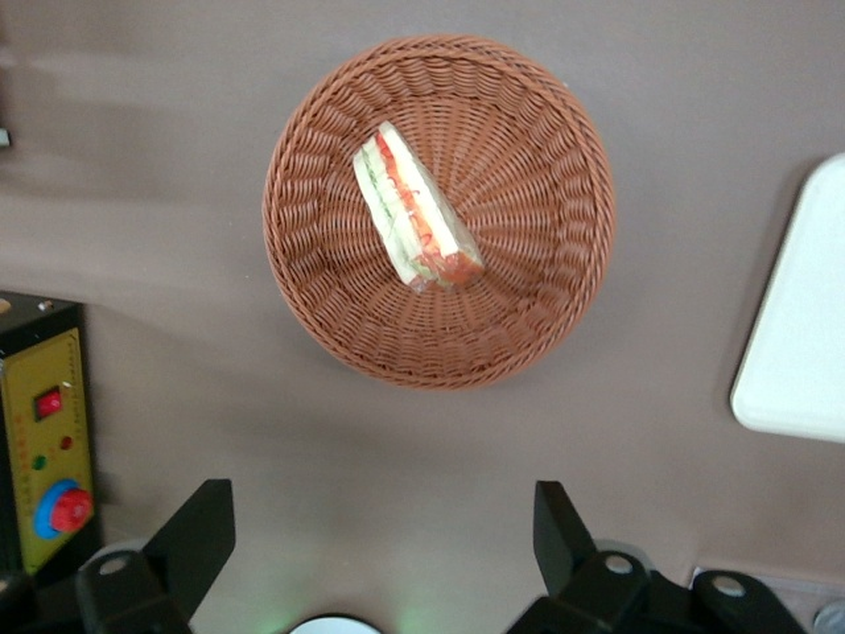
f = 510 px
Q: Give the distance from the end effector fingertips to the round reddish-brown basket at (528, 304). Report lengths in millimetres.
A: 342 mm
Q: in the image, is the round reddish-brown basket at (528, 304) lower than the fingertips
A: no
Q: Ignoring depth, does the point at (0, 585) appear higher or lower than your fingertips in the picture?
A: lower
